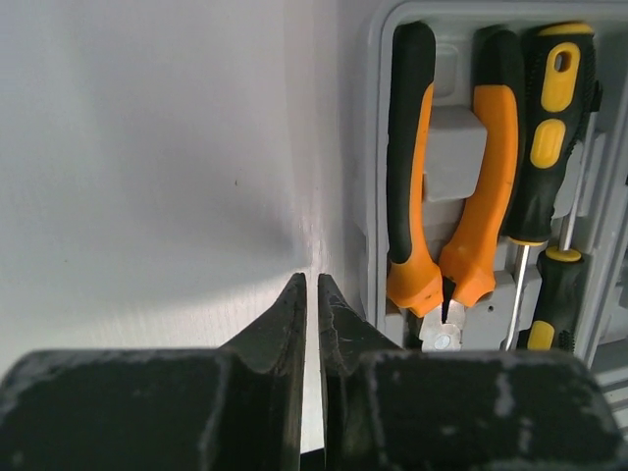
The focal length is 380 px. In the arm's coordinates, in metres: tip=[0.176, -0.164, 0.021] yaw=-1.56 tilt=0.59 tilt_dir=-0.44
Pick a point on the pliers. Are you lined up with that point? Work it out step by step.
Pliers: at (415, 282)
Where the gripper would land: (304, 273)
Error right in the image ≈ 0.038 m
Error up in the image ≈ 0.002 m
Image right, in the arm's axes = (cos(yaw), sin(yaw)) = (cos(-1.56), sin(-1.56)) = (0.011, -1.000)
Image up, in the arm's axes = (-sin(yaw), cos(yaw)) = (1.000, 0.011)
Move = error right × image right + error up × image up = 0.038 × (0.011, -1.000) + 0.002 × (1.000, 0.011) = (0.002, -0.038) m
New position = tip + move = (0.176, -0.164) + (0.002, -0.038) = (0.178, -0.202) m
Length of the move = √(0.002² + (-0.038)²) = 0.038 m
Lined up (within 0.02 m)? 0.038 ≥ 0.02, so no
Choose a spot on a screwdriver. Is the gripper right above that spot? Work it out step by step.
Screwdriver: at (561, 56)
Where the gripper would land: (304, 273)
Error right in the image ≈ 0.088 m
Error up in the image ≈ 0.082 m
Image right, in the arm's axes = (cos(yaw), sin(yaw)) = (cos(-1.56), sin(-1.56)) = (0.011, -1.000)
Image up, in the arm's axes = (-sin(yaw), cos(yaw)) = (1.000, 0.011)
Move = error right × image right + error up × image up = 0.088 × (0.011, -1.000) + 0.082 × (1.000, 0.011) = (0.083, -0.087) m
New position = tip + move = (0.176, -0.164) + (0.083, -0.087) = (0.259, -0.251) m
Length of the move = √(0.083² + (-0.087)²) = 0.120 m
Lined up (within 0.02 m)? 0.120 ≥ 0.02, so no
